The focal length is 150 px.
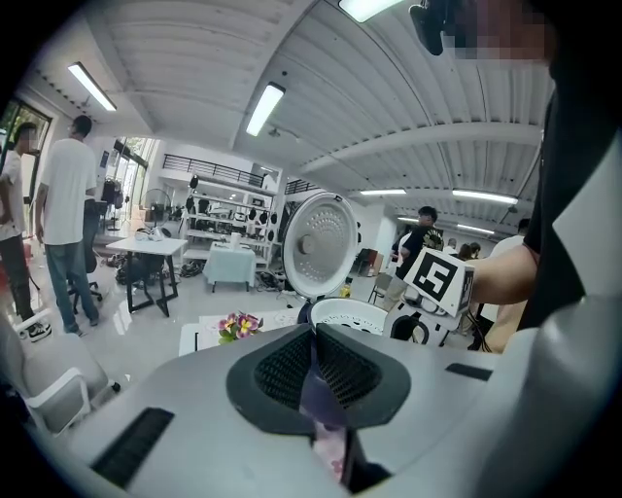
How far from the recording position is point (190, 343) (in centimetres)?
32.6

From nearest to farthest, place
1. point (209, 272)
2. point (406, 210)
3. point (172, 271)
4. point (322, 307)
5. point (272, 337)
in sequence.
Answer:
1. point (272, 337)
2. point (322, 307)
3. point (172, 271)
4. point (209, 272)
5. point (406, 210)

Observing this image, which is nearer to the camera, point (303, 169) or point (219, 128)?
point (219, 128)

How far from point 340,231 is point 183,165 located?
5166 mm

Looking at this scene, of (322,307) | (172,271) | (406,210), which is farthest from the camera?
(406,210)

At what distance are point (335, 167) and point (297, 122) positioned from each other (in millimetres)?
1524

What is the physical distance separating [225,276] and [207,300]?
0.415 m

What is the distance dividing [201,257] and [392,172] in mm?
4475

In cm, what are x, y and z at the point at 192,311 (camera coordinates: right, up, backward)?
(-136.8, -71.2, -139.5)

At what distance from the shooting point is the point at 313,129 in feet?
6.836

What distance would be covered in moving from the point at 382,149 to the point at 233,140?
9.206ft

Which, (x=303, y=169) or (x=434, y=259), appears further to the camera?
(x=303, y=169)

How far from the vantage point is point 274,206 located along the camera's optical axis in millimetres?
3630

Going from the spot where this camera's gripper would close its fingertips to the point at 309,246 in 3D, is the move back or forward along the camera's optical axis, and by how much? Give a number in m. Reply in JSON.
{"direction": "forward", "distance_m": 0.215}

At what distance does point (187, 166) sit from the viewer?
3.151 metres

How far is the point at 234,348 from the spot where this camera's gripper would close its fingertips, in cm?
6.5

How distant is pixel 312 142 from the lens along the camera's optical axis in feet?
8.211

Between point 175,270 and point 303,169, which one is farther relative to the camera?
point 303,169

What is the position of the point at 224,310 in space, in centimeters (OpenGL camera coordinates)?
(-106.8, -74.6, -162.4)

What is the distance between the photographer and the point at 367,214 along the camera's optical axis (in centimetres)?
449.0

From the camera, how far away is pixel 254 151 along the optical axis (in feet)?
9.921

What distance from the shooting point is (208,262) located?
1.771m

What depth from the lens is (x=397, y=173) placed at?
2762 millimetres

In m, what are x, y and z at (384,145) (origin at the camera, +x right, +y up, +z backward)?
(1.145, 1.619, -1.816)

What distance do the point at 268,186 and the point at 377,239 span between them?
3751mm

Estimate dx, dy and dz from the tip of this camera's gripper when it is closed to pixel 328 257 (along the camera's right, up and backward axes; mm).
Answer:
(46, 37, -285)

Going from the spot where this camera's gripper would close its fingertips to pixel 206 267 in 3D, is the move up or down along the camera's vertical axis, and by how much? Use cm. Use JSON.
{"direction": "down", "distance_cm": 17.4}
